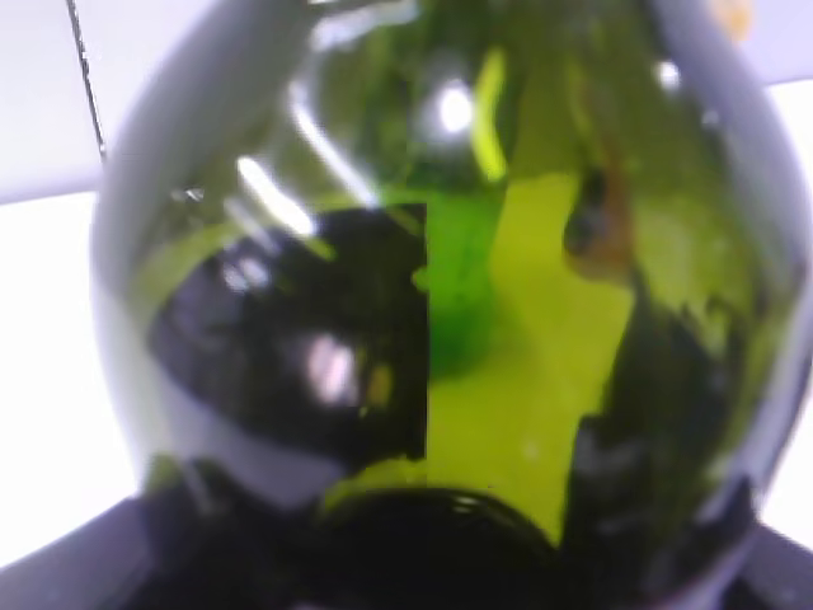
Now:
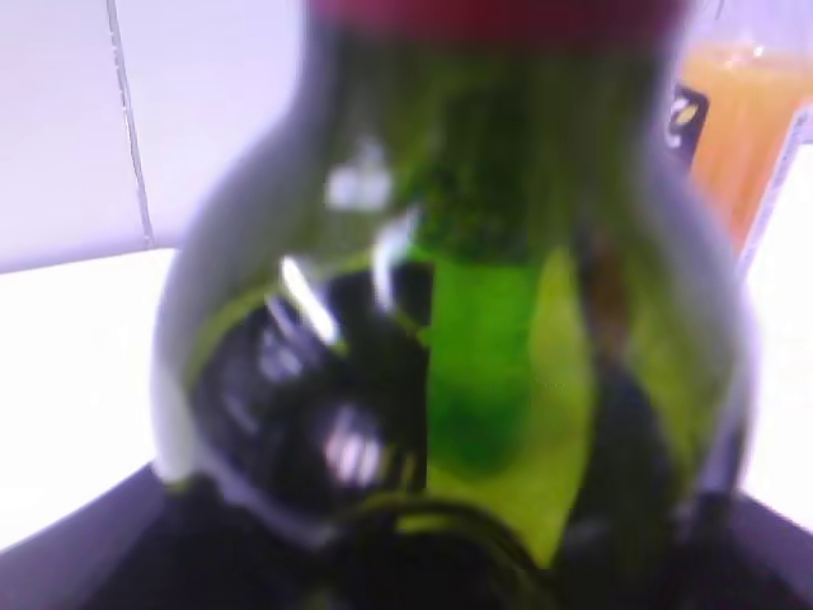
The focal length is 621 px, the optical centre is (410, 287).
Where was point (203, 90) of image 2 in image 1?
[159, 33]
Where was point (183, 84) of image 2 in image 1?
[138, 26]
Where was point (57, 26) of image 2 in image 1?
out of view
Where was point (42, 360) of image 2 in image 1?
[8, 299]
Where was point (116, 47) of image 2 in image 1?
out of view
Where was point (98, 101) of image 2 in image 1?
[53, 44]
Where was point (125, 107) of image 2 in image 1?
[80, 50]
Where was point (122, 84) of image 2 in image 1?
[76, 27]
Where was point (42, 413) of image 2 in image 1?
[10, 348]
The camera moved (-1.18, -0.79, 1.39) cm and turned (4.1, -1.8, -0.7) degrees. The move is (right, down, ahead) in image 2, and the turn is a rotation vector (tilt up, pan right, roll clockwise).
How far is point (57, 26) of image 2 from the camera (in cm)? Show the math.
In image 1: out of view, so can't triangulate
Depth ≈ 32.0 cm
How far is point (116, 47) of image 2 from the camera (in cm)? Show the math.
In image 1: out of view, so can't triangulate
Depth ≈ 33.7 cm
